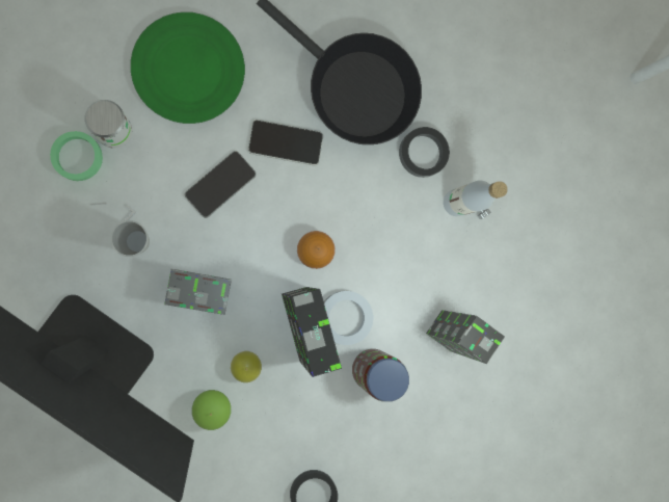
Operator: distance camera the box at <197, 291>
Give it in metres. Return JSON.
Robot: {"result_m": 1.26}
Operator: depth from camera for the bottle at <473, 197>
Give it in metres. Return JSON.
Robot: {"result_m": 1.28}
Operator: In three-dimensional space, how far apart are the jar at <380, 375> and the spot at pixel <419, 207>, in metres? Return JSON.
Robot: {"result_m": 0.39}
